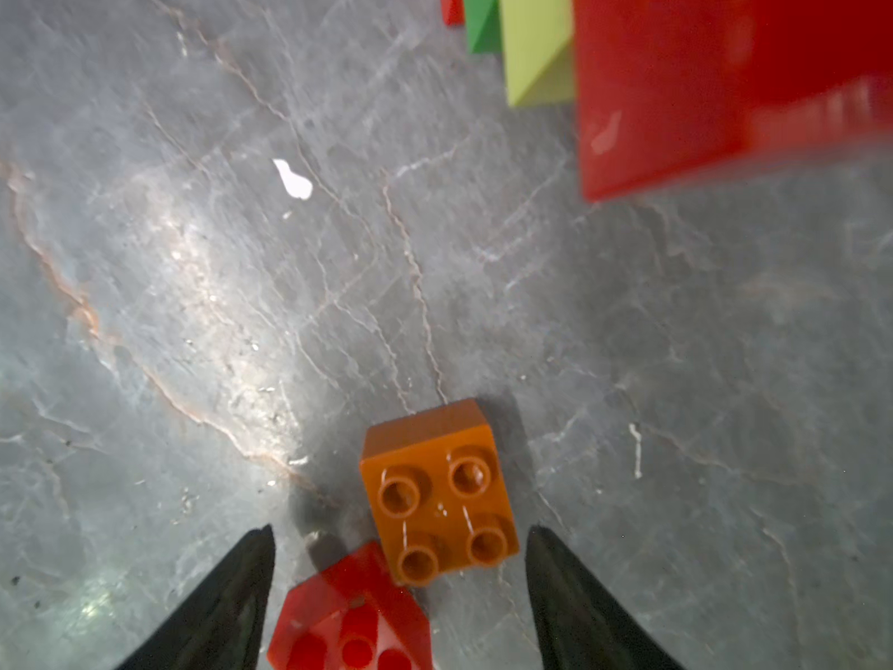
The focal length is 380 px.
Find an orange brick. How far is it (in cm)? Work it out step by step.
Location: (428, 463)
Edges: (373, 513), (502, 476)
Size in the image = sqrt((502 - 373)**2 + (513 - 476)**2) = 134 px
Real size ~ 3.1 cm
Distance = focal length * real size / size in the image = 380 * 3.1 / 134 = 8.8 cm
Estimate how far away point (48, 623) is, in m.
0.115
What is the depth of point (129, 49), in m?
0.093
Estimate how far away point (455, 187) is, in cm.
9.7
